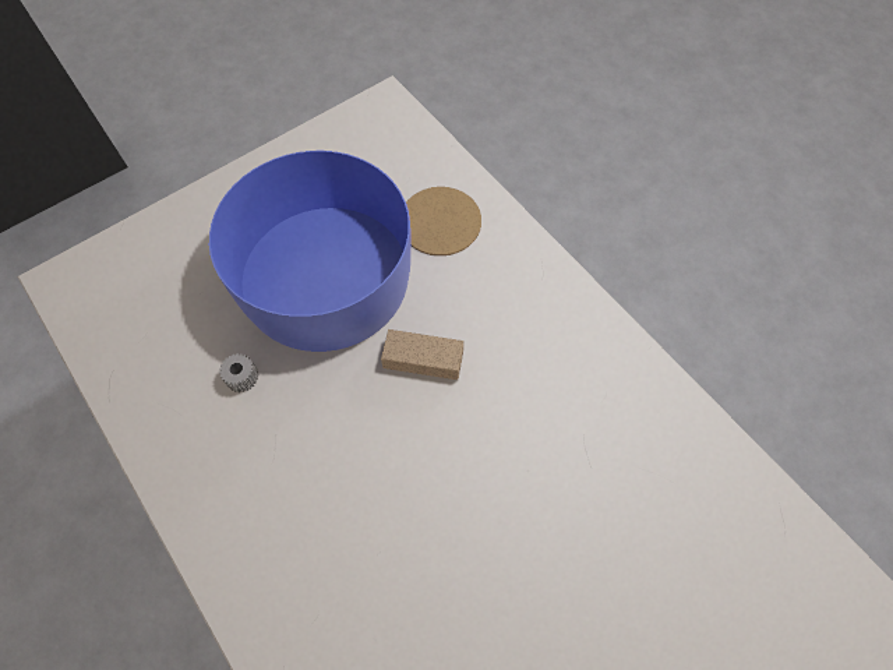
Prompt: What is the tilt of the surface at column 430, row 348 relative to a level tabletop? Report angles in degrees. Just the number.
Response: 0

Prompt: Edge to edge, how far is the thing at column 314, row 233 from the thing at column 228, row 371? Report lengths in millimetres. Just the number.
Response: 31

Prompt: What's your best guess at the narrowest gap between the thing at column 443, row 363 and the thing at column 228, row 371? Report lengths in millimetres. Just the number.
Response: 132

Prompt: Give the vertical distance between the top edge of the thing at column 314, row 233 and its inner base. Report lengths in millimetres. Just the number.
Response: 92

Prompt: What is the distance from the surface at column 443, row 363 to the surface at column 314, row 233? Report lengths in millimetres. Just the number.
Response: 234

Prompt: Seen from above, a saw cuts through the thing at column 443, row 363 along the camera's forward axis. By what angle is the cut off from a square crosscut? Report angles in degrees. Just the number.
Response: 10

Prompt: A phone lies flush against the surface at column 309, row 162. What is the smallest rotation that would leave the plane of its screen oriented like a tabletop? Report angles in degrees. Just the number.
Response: 89

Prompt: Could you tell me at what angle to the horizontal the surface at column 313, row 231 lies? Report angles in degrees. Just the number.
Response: 0

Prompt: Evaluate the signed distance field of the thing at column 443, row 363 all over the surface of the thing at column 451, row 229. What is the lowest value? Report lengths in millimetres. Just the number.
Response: 114

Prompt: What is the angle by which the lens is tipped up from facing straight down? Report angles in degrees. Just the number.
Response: 26

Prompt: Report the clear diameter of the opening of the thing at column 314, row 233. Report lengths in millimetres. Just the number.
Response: 200

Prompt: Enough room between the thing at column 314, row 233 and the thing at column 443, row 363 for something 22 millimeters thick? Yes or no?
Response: No.

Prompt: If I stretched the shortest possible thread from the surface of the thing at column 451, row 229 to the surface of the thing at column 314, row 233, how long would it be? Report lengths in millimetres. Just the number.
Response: 7

